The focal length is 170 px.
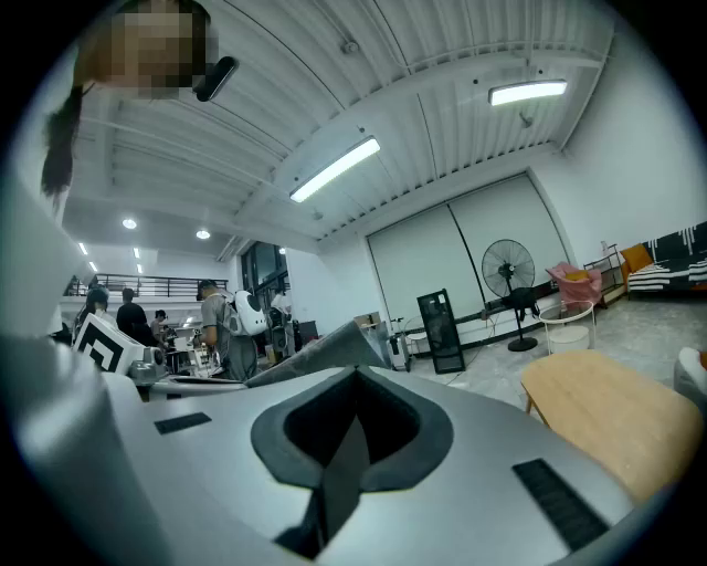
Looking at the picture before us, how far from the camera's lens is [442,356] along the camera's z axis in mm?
1900

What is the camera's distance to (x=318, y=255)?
3945 mm

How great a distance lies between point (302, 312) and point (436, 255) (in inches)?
135.45

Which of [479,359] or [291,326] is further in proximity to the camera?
[291,326]

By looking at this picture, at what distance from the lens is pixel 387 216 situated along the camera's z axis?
10.134ft

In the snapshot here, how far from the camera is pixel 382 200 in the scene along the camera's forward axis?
2998 millimetres

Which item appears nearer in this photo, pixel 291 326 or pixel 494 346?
pixel 494 346

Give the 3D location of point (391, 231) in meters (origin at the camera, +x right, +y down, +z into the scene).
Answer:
(0.715, -1.091, 3.322)

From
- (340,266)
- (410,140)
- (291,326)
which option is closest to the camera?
(410,140)

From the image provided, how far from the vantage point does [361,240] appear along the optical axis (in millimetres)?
3417

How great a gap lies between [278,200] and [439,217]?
111.81 inches

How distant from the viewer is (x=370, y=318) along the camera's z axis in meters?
3.14

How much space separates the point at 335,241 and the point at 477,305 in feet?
10.32

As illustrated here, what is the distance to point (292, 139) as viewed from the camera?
4.678 feet

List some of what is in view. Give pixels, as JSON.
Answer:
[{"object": "dust bag", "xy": [322, 355]}]

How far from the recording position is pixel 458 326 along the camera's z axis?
8.416 ft

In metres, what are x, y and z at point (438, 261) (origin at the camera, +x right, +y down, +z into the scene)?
(1.493, -0.417, 2.873)

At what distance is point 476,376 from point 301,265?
4.24 meters
